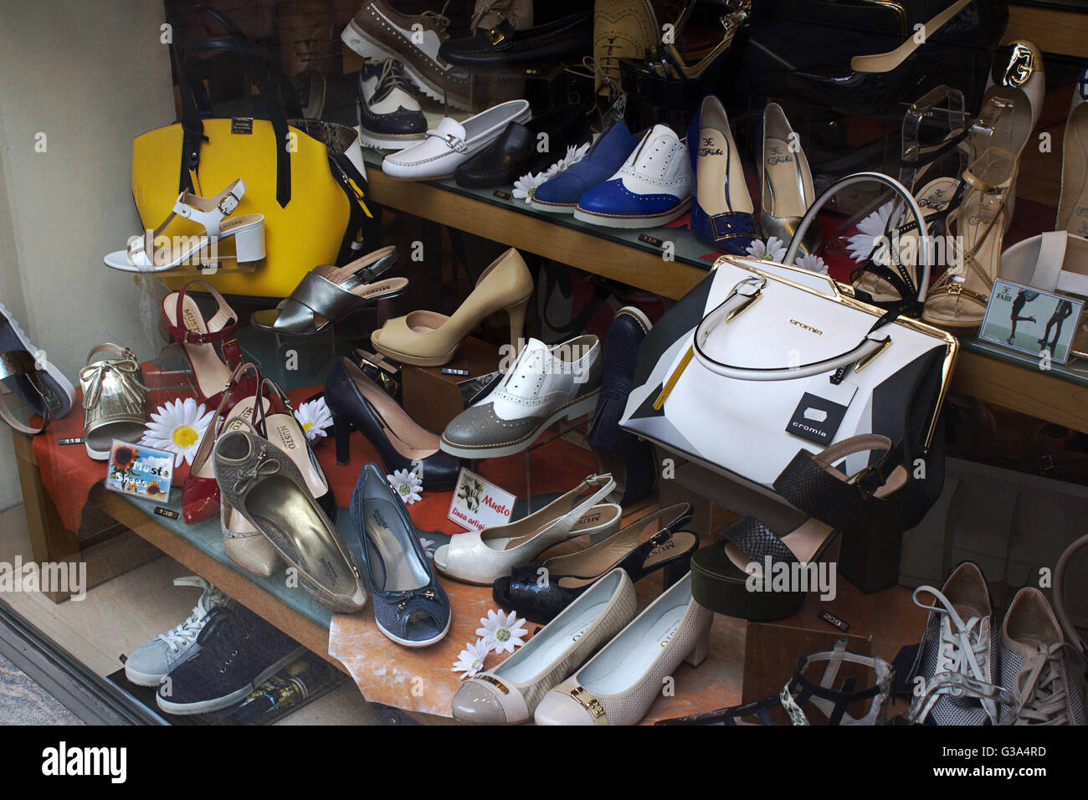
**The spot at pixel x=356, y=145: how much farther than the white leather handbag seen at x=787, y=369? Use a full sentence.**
The depth gap between the white leather handbag seen at x=787, y=369 and the farther spot at pixel x=356, y=145 is 0.59 m.

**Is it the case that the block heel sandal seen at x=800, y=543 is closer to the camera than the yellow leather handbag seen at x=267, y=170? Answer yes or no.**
Yes

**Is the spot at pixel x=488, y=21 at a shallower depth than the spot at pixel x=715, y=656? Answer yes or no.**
No

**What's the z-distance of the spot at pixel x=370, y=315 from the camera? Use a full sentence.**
Seen from the camera, the spot at pixel x=370, y=315 lies at a depth of 2.07 m.

